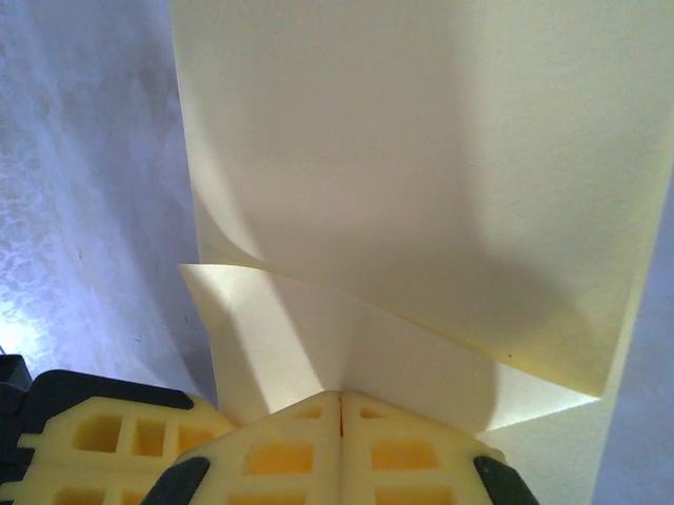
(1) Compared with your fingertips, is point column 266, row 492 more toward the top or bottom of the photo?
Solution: Bottom
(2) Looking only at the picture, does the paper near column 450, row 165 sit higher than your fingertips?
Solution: Yes
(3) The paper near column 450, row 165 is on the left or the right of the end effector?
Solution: Right
